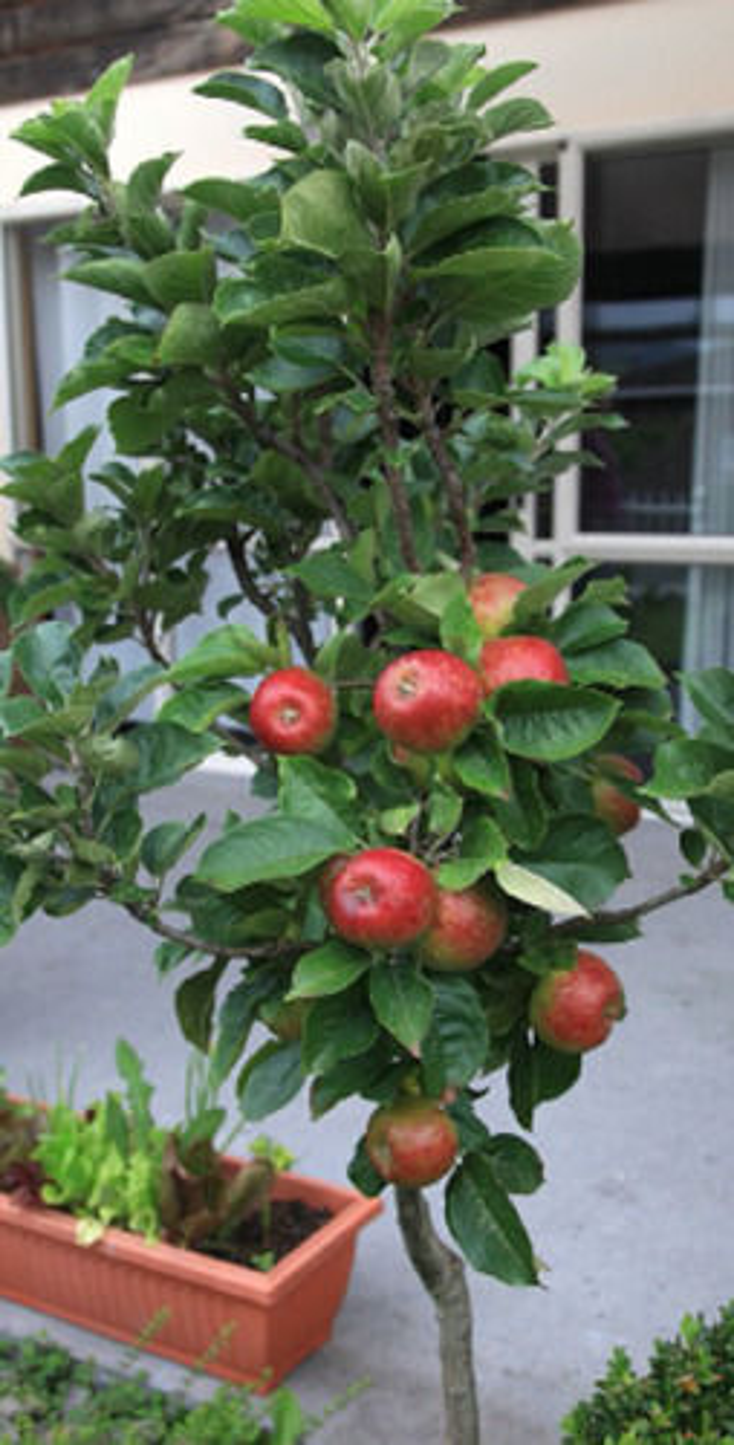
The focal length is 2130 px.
The green leaf at (507,278), length end to end?
0.3 feet
What gripper opening do I need for the red apple at (380,897)?
0.2 feet
Looking at the picture, what's the actual width of the green leaf at (507,278)?
0.2 feet
So how far away from us is the green leaf at (507,278) in this picture?
4.5 feet
what is distance between the red apple at (380,897) and the green leaf at (507,278)
1.3 feet
